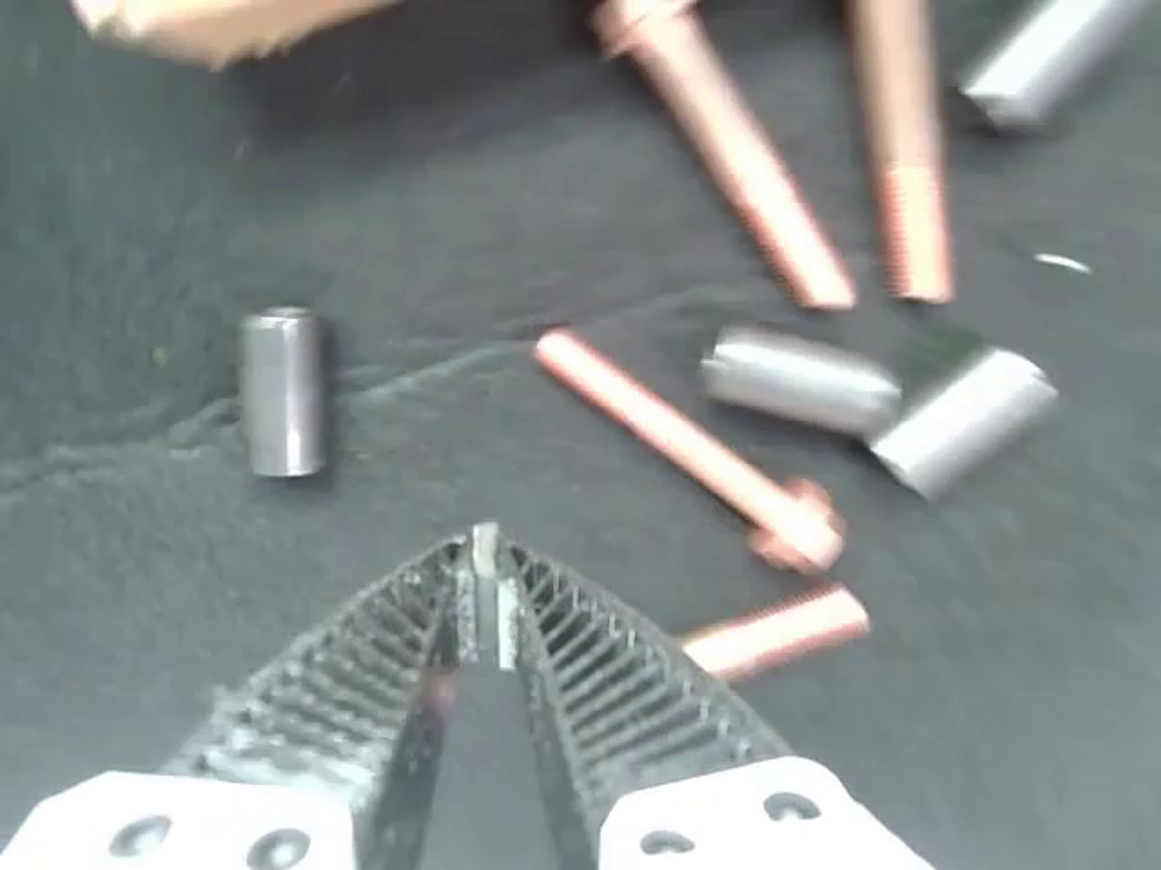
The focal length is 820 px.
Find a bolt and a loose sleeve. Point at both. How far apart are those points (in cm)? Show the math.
Bolt: at (686, 446), depth ≈ 17.0 cm
Loose sleeve: at (285, 390), depth ≈ 16.9 cm
Offset across the image ≈ 8.3 cm
Depth offset = 17.0 − 16.9 = 0.1 cm
Distance = √(offset across the image² + depth offset²) = √(8.3² + 0.1²) = 8.3 cm
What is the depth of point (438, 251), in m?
0.16
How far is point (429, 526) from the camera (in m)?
0.19
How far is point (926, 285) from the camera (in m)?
0.16
